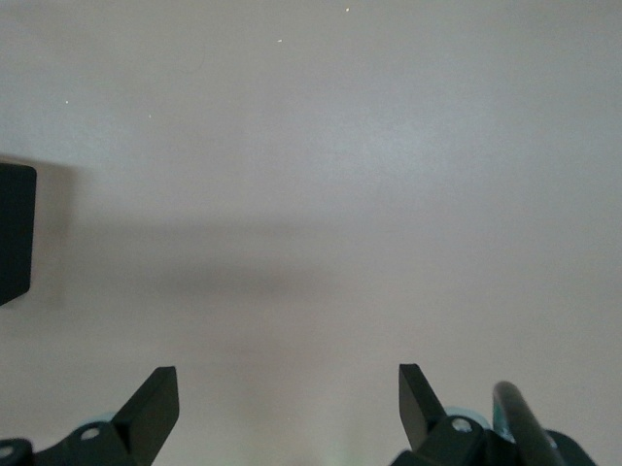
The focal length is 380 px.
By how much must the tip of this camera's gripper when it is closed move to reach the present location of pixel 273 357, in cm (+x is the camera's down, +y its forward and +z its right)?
(15.8, 49.9, -6.0)

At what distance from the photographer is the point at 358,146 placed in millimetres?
603

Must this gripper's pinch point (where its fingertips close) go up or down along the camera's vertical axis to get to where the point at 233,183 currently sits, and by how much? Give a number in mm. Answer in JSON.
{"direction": "up", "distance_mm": 145}

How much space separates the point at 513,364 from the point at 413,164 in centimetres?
38.9

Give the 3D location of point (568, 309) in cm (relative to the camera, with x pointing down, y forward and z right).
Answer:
(12.6, 62.9, 43.0)

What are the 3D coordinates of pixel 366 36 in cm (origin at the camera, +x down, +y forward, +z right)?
(-30.6, 57.7, 8.2)

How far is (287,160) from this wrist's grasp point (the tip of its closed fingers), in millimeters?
482

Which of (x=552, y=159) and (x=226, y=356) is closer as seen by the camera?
(x=552, y=159)

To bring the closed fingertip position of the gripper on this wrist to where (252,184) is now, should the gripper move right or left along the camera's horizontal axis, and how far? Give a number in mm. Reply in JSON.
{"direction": "left", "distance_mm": 90}

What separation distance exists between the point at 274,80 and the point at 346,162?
17.3cm

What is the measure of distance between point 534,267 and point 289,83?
0.502m

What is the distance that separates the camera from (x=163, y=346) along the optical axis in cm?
66.8

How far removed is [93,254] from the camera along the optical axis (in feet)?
2.125

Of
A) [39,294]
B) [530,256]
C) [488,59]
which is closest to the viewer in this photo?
[488,59]

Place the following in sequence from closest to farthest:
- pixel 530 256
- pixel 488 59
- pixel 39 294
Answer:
pixel 488 59 < pixel 530 256 < pixel 39 294

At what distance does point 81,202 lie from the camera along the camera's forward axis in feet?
2.081

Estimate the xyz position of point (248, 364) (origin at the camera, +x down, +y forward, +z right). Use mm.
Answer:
(231, 666, -116)

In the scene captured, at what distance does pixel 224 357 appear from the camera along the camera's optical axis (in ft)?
2.185

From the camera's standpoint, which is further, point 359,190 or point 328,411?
point 328,411

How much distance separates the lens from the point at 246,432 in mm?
687

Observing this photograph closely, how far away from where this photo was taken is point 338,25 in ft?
1.891

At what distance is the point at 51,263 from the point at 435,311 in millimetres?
671

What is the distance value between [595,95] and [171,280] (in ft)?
2.448

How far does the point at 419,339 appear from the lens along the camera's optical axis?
25.48 inches

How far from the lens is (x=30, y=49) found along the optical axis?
1.966 ft

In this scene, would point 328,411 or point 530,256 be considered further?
point 328,411

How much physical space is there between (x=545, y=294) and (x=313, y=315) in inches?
15.46
